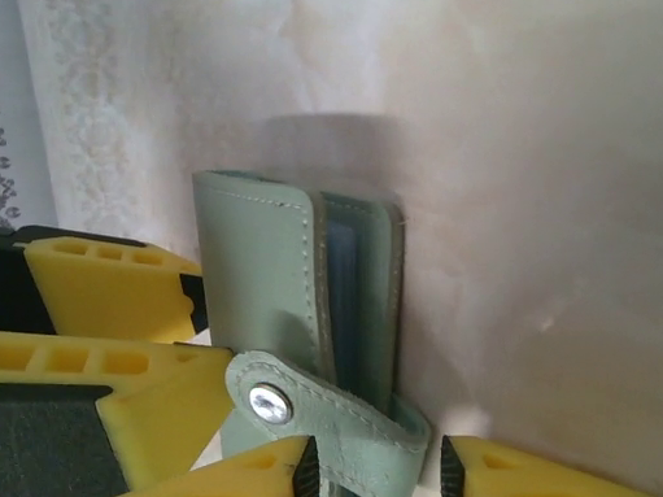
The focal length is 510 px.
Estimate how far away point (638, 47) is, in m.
0.06
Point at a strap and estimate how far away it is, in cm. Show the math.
Position in the image: (339, 432)
Opposite edges: (229, 363), (421, 471)
Span in pixels = √((421 − 229)² + (471 − 363)²) = 220 px
Real span ≈ 4.8 cm
Distance from the camera = focal length × real span / span in pixels = 510 × 4.8 / 220 = 11.1 cm
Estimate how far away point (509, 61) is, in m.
0.07
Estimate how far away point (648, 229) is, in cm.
6.4
